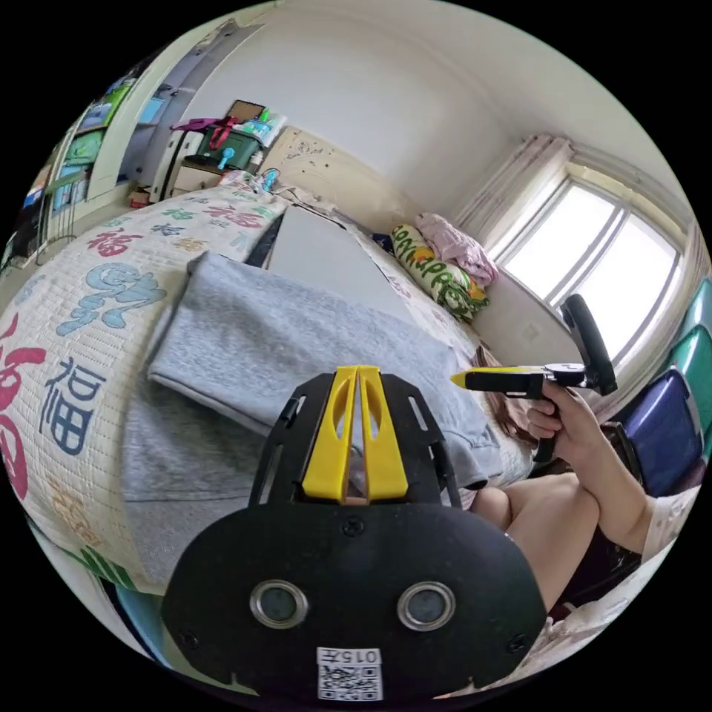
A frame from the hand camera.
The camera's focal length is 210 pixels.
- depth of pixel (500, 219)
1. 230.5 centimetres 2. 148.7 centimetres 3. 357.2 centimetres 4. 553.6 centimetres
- 2.
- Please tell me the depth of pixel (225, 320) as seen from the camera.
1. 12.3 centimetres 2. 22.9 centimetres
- 2.
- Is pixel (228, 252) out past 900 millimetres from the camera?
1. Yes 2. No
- 2.
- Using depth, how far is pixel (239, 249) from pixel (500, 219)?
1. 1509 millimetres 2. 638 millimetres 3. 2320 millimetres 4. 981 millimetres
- 3.
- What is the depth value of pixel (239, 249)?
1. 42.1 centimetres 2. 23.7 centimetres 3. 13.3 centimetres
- 1.
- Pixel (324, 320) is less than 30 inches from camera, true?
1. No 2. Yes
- 2.
